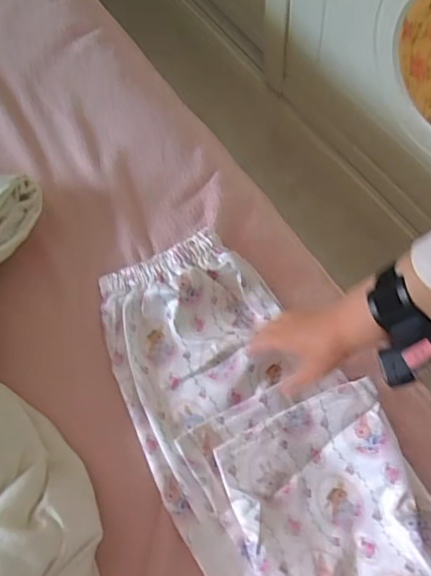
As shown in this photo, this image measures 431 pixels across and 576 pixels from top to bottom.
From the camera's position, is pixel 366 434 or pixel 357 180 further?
pixel 357 180

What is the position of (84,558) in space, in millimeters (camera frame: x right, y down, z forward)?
(-132, 273, 499)

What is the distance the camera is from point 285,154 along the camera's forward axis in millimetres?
1328

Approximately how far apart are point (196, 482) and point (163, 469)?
40 millimetres

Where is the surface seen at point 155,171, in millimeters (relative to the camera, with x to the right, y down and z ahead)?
(-86, -164, 771)

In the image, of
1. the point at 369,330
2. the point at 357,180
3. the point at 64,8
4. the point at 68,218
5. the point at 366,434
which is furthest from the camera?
the point at 357,180

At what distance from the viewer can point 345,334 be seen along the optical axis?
47.9 centimetres

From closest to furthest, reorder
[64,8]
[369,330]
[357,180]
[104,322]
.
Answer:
[369,330] < [104,322] < [64,8] < [357,180]

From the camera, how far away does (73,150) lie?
775 mm

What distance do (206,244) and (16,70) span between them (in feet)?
1.47

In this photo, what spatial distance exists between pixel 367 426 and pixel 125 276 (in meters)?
0.34

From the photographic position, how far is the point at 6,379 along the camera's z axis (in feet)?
2.04

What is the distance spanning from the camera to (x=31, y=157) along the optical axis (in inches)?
30.31

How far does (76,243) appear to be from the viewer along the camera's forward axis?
717 mm

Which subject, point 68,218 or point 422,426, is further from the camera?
point 68,218

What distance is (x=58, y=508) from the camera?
516mm

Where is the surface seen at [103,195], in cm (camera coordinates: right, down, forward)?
(-15.8, -12.5, 74.6)

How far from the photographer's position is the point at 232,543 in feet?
1.78

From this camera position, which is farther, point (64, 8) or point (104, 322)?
point (64, 8)

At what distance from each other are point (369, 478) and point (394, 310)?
0.716ft

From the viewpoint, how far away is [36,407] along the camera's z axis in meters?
0.61

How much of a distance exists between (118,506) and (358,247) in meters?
0.89

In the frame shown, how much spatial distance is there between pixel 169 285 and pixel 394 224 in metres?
0.79
